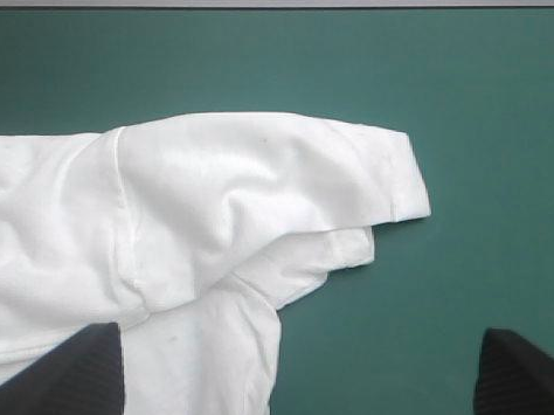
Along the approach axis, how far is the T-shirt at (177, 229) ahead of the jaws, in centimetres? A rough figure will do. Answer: Something like 18 centimetres.
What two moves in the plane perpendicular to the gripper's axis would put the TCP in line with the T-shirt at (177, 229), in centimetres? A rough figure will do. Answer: The gripper should go 6 centimetres left and 4 centimetres down.
